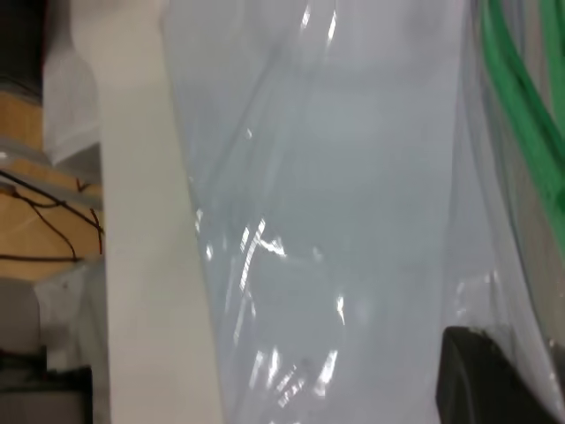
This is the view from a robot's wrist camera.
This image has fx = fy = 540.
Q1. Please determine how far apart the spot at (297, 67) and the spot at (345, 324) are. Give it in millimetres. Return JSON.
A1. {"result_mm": 138}

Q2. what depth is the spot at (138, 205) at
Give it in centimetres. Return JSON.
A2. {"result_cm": 33.2}

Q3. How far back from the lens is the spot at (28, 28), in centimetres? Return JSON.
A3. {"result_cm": 103.8}

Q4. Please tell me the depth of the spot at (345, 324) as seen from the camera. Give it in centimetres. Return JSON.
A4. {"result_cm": 21.3}

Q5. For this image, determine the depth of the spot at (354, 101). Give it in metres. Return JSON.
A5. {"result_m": 0.242}

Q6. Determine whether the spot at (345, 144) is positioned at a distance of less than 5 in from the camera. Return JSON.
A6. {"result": false}

